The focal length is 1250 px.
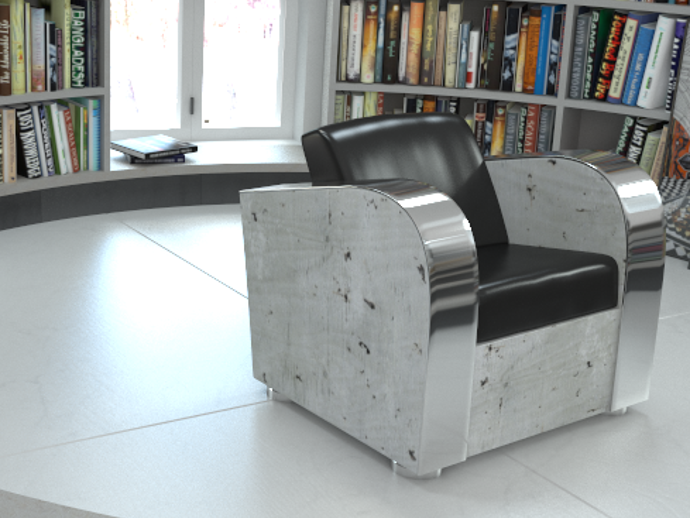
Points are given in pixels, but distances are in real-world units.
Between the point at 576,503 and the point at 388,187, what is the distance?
82 centimetres

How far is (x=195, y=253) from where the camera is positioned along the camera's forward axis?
449 centimetres

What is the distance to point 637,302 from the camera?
3.26 metres

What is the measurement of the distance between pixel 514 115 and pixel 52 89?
1.83 metres

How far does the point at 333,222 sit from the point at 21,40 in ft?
6.69

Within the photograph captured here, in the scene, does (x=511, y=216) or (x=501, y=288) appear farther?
(x=511, y=216)

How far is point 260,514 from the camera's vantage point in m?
2.75

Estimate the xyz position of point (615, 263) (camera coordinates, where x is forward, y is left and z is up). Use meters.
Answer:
(3.22, -0.67, -0.01)

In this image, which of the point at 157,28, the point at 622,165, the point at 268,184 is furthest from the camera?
the point at 157,28

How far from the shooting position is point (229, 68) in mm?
32234

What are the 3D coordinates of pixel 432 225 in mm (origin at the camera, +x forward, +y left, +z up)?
(2797, -191, 76)

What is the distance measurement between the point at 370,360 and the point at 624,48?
235 cm

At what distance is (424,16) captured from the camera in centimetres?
531

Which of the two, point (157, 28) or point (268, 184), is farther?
point (157, 28)

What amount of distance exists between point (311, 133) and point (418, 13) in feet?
6.19

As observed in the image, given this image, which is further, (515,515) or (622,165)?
(622,165)

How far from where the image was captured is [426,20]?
5033 millimetres

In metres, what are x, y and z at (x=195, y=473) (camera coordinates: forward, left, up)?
(2.90, 0.35, -0.50)

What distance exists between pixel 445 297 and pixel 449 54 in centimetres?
244

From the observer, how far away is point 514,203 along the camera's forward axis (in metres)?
3.46

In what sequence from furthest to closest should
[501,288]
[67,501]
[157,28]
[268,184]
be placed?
[157,28]
[268,184]
[501,288]
[67,501]

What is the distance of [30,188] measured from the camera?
4.67m

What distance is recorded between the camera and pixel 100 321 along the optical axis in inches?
149
